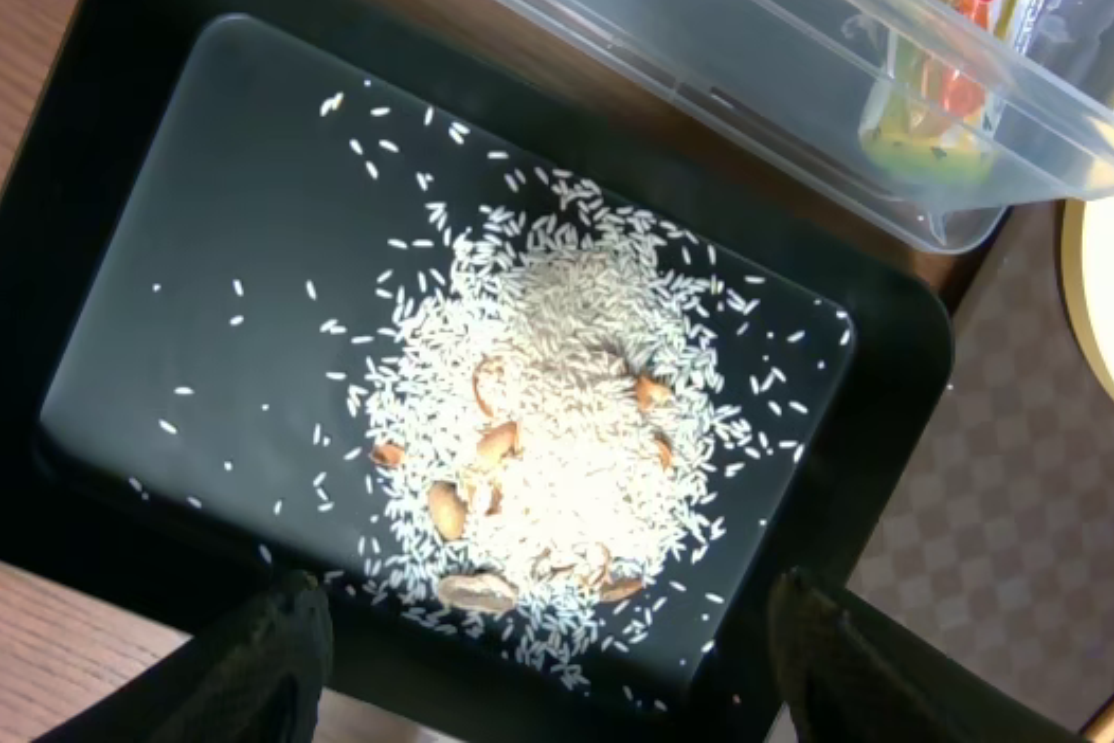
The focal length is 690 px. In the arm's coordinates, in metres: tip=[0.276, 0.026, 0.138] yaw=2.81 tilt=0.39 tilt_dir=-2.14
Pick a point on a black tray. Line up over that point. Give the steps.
Black tray: pixel (174, 570)
Going straight down, the gripper lands at: (501, 430)
Gap right in the picture ≈ -0.106 m
Gap up in the picture ≈ -0.043 m
Picture right, in the arm's axes = (cos(yaw), sin(yaw)) = (cos(2.81), sin(2.81)) = (-0.946, 0.326)
Picture up, in the arm's axes = (-sin(yaw), cos(yaw)) = (-0.326, -0.946)
Move = gap right × picture right + gap up × picture up = -0.106 × (-0.946, 0.326) + (-0.043) × (-0.326, -0.946) = (0.114, 0.006) m
Goal = tip + move = (0.276, 0.026) + (0.114, 0.006) = (0.390, 0.032) m
Distance to move = √(0.114² + 0.006²) = 0.114 m
Lined up to begin with (within 0.02 m)? 0.114 ≥ 0.02, so no
